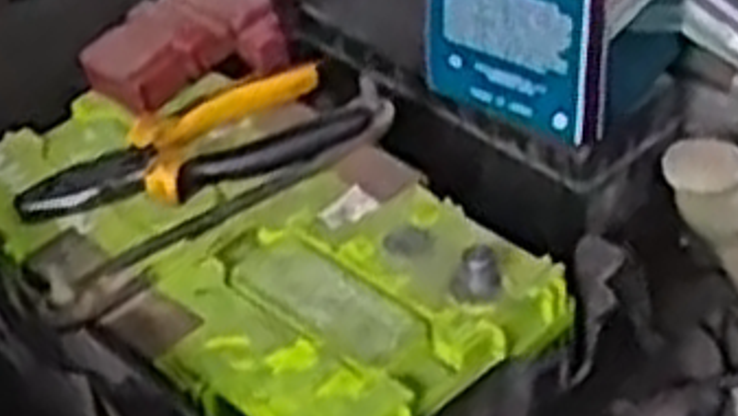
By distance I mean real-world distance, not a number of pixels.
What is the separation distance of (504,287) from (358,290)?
0.068 metres

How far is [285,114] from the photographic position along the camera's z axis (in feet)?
2.731

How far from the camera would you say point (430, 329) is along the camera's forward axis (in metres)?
0.708

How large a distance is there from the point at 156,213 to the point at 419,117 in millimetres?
165

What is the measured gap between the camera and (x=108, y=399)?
2.445 ft

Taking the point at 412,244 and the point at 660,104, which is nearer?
the point at 412,244

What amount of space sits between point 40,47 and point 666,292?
0.397 m

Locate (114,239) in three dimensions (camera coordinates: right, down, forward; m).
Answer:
(-0.125, 0.015, 0.783)

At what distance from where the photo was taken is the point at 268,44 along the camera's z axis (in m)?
0.849

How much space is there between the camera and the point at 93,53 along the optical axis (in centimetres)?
83.2

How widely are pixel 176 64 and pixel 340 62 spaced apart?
116 mm

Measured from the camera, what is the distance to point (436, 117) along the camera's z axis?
2.799 feet

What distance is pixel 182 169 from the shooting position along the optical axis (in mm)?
770

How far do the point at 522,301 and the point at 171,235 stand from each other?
17.5cm

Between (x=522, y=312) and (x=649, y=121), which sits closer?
(x=522, y=312)

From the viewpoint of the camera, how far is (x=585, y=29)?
0.745m

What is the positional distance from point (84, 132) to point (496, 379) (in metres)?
0.273

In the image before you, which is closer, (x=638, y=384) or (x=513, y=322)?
(x=513, y=322)

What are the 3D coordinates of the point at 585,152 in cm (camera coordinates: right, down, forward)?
(11.2, -2.9, 80.3)

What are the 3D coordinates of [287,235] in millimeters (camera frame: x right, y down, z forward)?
(-39, 13, 765)

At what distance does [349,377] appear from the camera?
26.63 inches

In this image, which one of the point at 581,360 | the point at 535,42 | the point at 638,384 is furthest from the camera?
the point at 638,384

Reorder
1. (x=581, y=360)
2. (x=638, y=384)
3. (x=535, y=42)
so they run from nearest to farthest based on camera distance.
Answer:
(x=581, y=360) → (x=535, y=42) → (x=638, y=384)
